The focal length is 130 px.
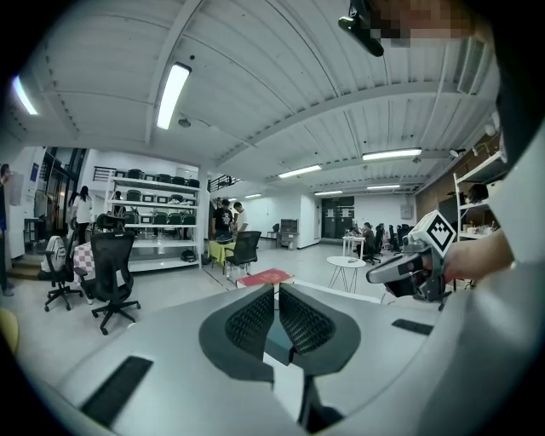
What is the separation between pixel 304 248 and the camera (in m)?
5.43

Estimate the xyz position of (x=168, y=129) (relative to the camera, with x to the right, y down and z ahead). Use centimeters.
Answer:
(-214.9, -182.6, 182.9)

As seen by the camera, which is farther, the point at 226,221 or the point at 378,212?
the point at 378,212

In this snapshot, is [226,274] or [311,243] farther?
[311,243]

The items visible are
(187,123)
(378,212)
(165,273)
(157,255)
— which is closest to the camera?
(187,123)

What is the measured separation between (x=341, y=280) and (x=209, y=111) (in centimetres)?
406.2

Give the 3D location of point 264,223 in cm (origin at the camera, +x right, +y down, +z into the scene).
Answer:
(-48.6, 15.1, 592.2)

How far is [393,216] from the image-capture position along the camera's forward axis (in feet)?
14.78

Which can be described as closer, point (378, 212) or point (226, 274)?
point (226, 274)

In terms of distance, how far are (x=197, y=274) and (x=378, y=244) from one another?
15.528ft

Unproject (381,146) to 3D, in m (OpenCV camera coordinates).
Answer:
(2.472, -1.716, 2.257)

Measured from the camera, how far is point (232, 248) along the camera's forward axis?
98.13 inches

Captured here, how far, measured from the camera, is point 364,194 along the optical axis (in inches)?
201.19

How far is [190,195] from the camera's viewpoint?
311.6 cm

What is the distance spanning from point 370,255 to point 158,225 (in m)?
5.48

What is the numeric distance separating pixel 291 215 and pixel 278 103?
4.11m

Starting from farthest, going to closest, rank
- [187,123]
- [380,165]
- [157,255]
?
[380,165] → [157,255] → [187,123]

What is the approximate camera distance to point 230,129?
2.16 m

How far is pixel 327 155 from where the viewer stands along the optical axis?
119.46 inches

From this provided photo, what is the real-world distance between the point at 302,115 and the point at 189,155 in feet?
9.65

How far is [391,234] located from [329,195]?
10.867ft

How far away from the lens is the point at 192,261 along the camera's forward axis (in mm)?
2627

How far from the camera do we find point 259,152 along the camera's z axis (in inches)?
121.32
